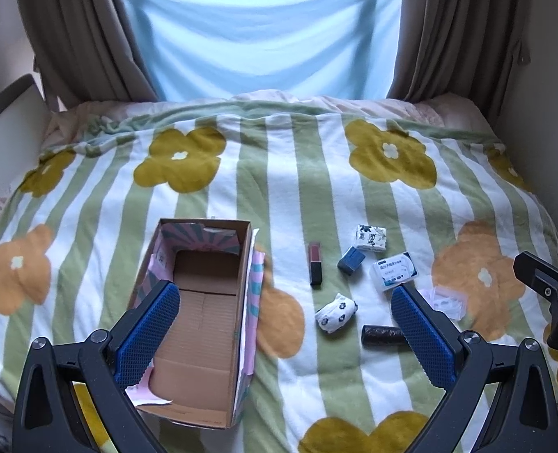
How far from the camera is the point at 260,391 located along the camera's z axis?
0.346 metres

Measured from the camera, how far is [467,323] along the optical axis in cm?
37.7

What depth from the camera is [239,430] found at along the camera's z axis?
11.84 inches

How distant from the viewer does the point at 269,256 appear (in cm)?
49.4

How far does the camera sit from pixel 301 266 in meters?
0.482

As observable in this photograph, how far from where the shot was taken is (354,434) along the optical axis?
29.4cm

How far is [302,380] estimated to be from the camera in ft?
1.181

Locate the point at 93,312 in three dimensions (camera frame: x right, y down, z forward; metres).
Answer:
(-0.392, 0.183, 0.403)

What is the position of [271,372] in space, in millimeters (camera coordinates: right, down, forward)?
(-14, 240, 366)

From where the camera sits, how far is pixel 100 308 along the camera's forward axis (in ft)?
1.351

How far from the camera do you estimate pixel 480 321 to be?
37.5cm
